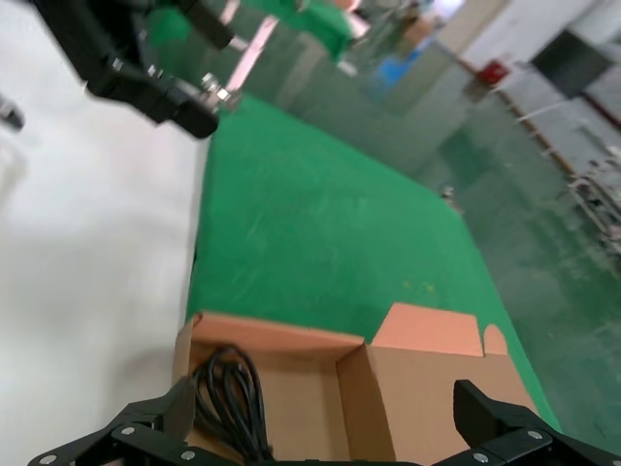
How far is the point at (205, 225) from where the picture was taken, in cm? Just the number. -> 42.9
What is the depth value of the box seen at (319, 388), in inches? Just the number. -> 15.1
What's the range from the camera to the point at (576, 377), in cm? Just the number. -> 212.7
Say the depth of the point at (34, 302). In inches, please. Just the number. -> 11.4
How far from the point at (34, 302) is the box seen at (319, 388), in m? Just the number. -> 0.262
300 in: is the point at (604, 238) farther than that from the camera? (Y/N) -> N
